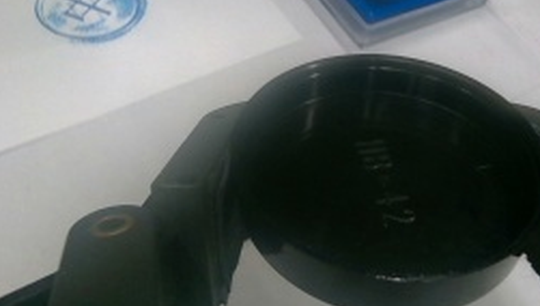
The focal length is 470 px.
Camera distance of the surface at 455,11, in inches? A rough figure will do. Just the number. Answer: 9
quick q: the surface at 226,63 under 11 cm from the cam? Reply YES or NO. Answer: NO.
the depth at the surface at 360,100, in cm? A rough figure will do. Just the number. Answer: 12
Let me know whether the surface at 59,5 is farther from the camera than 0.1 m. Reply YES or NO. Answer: YES.
